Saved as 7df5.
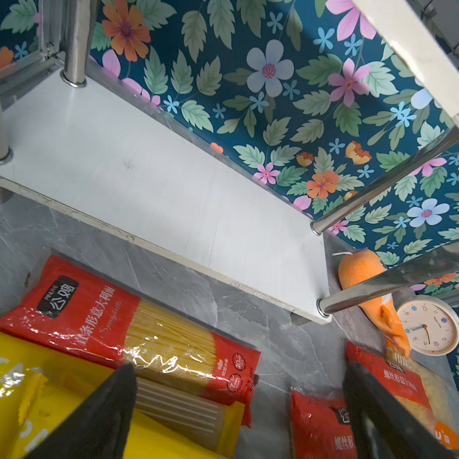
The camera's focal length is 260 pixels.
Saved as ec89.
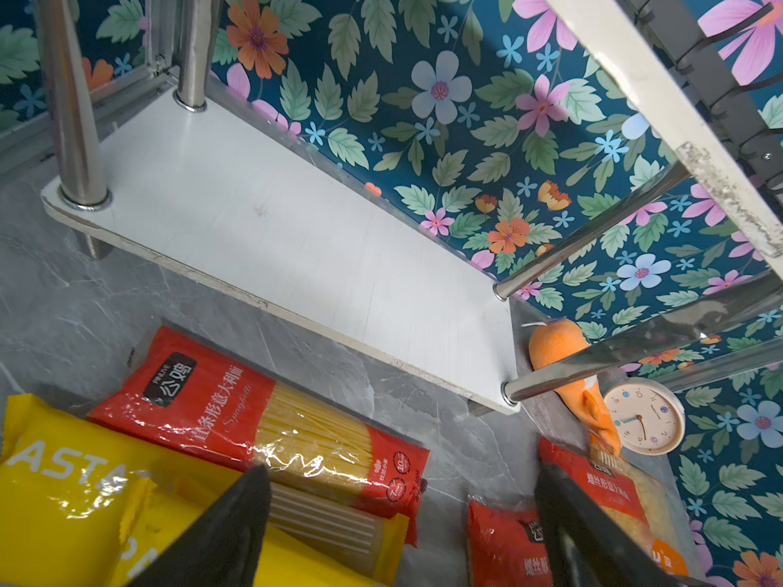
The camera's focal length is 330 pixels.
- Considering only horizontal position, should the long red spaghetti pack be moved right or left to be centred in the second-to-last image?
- right
